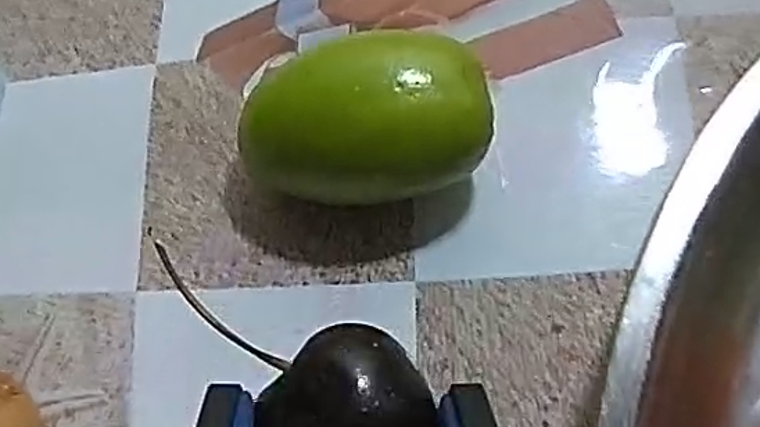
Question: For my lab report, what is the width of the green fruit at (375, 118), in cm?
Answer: approx. 3.5 centimetres

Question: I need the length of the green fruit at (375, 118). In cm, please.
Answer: approx. 5.5 centimetres

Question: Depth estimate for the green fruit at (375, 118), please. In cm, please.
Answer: approx. 16.8 centimetres

